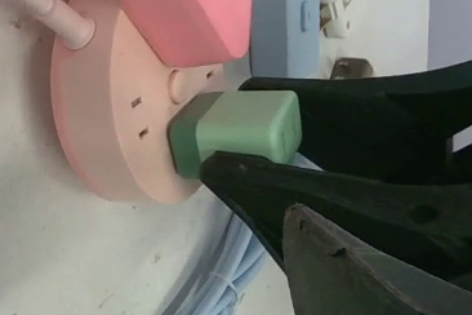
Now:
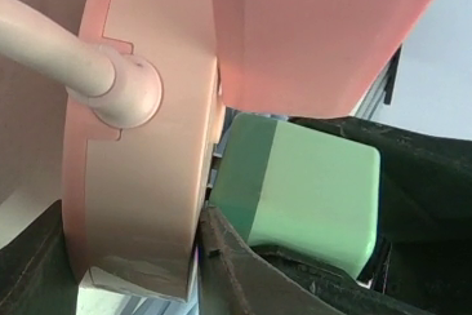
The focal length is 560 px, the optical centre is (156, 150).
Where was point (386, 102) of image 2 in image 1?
hidden
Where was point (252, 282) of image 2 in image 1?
on the gripper
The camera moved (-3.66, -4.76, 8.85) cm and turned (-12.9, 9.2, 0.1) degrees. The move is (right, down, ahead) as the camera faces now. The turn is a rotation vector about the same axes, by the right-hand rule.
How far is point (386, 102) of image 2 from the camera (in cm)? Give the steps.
Match in image 1: hidden, so can't triangulate
Depth by eye: about 74.7 cm
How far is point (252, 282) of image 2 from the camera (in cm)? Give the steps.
Match in image 1: it moves with the camera, so can't triangulate
Depth by eye: about 9.1 cm
